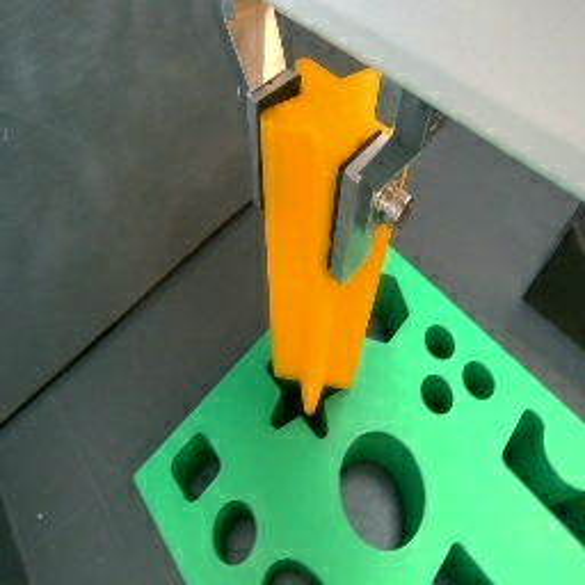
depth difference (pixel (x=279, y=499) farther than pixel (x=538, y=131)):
0.157 m.
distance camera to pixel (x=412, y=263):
0.359 m.
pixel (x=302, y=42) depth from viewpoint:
0.408 m.
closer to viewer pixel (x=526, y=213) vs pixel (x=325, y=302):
Pixel (x=325, y=302).
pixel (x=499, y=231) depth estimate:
0.374 m.
